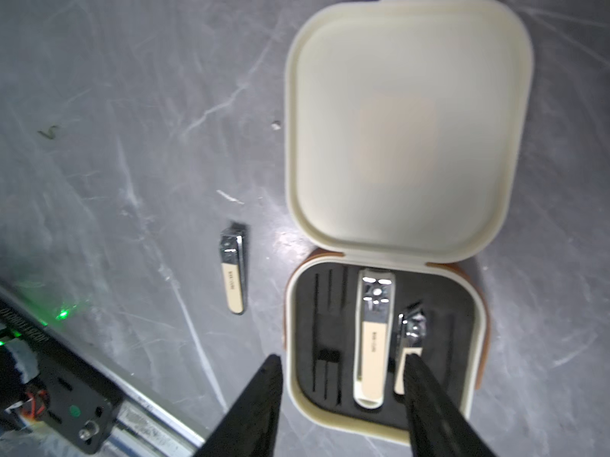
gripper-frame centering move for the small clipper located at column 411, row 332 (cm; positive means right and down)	4.6, 2.5
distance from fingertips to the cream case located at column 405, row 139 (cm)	10.9
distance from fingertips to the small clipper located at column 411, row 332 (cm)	6.6
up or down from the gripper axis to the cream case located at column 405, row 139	up
